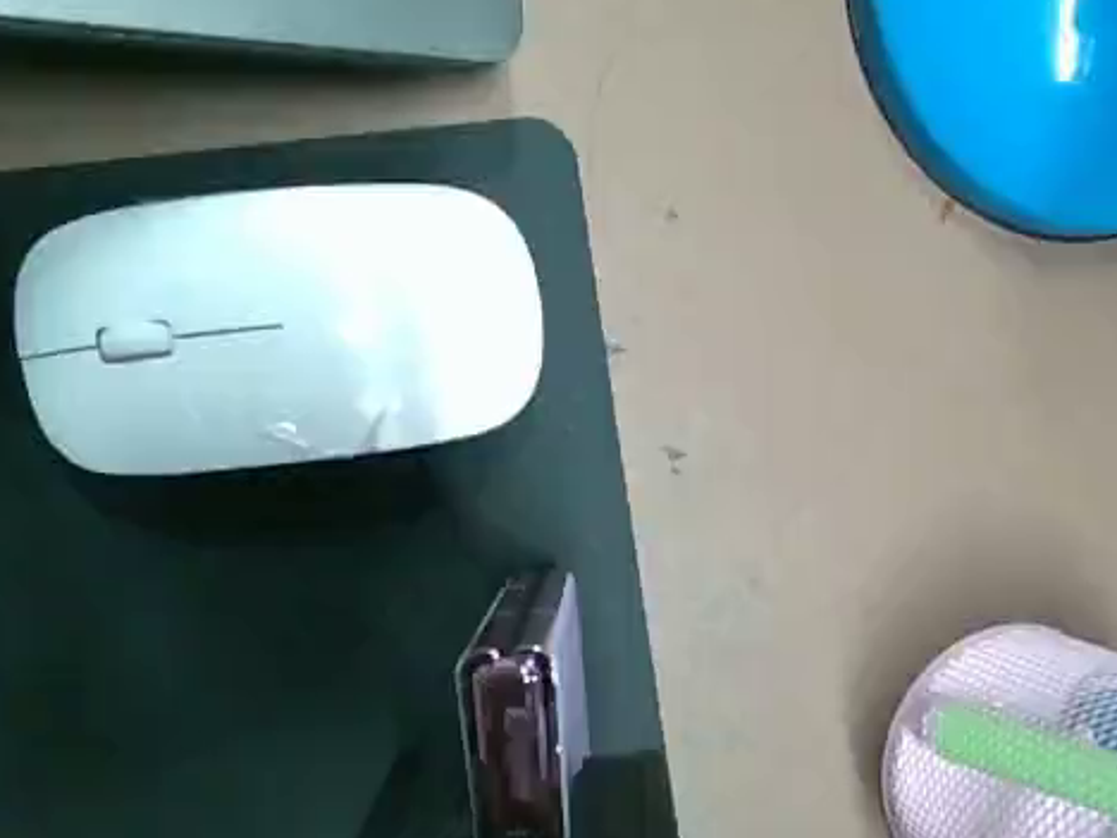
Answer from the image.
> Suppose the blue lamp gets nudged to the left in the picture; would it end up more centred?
yes
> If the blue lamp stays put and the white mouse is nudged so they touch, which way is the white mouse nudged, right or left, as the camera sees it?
right
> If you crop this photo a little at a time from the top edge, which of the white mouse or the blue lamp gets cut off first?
the blue lamp
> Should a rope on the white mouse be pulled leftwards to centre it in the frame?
no
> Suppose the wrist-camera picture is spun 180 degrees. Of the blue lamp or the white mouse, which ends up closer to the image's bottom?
the blue lamp
